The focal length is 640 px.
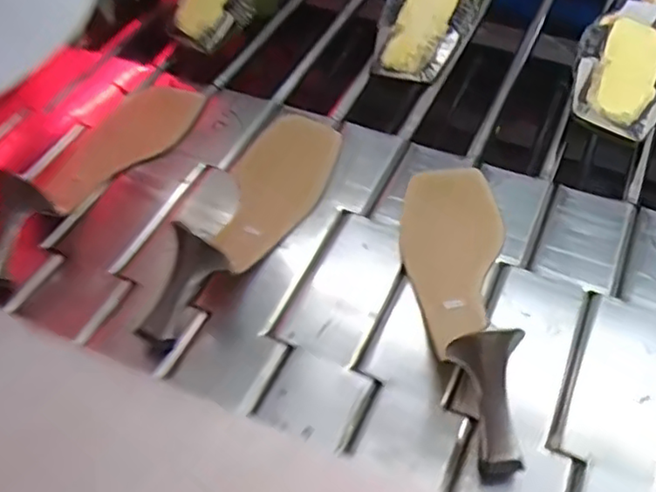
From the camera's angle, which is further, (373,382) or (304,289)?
(304,289)

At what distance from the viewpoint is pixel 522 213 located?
0.50m

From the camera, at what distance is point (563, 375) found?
1.356ft

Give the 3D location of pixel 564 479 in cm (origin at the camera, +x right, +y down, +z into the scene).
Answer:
(13.8, 13.6, 37.2)

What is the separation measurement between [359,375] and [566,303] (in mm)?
156

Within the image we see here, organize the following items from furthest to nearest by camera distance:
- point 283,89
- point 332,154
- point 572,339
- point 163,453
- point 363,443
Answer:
point 283,89
point 332,154
point 572,339
point 363,443
point 163,453

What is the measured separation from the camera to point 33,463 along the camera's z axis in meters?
0.33

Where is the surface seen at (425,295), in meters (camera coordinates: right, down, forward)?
(0.069, 0.035, 0.450)

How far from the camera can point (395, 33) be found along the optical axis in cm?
60.6

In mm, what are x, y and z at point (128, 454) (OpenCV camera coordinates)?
(-103, 107, 330)

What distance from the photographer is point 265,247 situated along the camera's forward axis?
0.47 metres

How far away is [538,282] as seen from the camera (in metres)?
0.46

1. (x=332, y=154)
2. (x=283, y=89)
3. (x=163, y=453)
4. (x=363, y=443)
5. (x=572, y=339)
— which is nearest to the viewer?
(x=163, y=453)

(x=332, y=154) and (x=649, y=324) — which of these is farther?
(x=332, y=154)

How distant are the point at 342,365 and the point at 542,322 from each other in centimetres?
14.1

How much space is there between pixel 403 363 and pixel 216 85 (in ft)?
1.12

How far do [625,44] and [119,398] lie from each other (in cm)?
46.8

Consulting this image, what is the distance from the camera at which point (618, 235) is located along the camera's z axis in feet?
1.58

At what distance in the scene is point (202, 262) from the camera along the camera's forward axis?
41.7 centimetres

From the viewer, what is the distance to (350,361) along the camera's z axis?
422 mm

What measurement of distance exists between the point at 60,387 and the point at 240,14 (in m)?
0.41

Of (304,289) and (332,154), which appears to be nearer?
(304,289)

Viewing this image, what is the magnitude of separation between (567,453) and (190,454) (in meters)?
0.22
